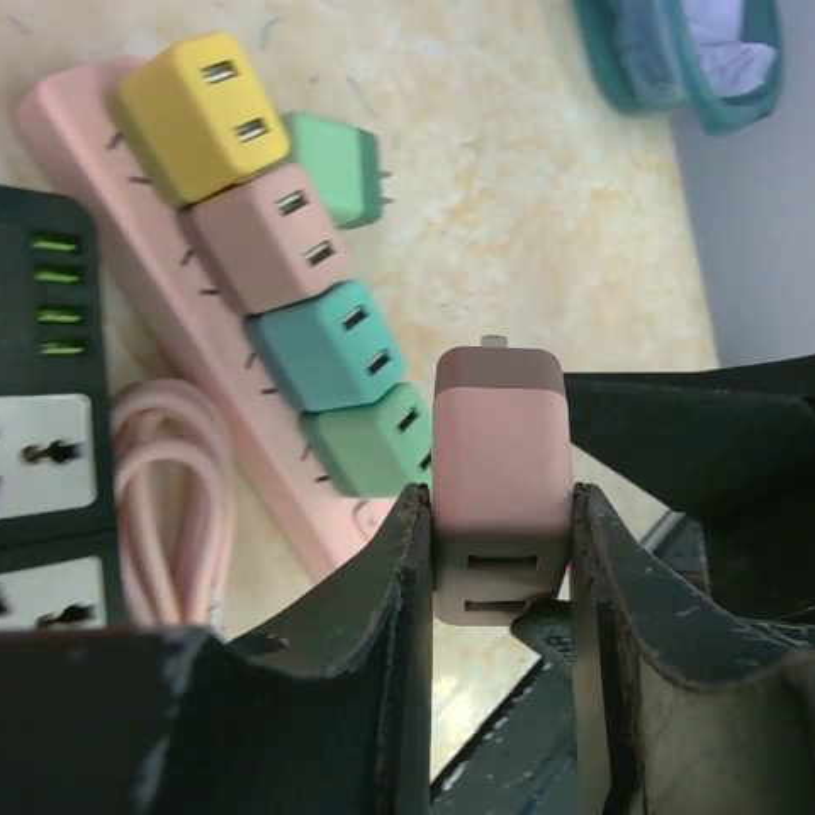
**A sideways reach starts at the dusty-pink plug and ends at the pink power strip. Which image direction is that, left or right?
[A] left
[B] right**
A

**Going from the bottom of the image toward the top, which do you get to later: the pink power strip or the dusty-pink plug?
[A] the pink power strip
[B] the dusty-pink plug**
A

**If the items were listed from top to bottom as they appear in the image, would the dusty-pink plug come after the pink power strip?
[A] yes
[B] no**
A

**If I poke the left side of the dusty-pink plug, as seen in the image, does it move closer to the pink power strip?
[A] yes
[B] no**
B

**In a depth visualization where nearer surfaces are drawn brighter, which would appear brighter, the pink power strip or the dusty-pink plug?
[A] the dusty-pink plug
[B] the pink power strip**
A

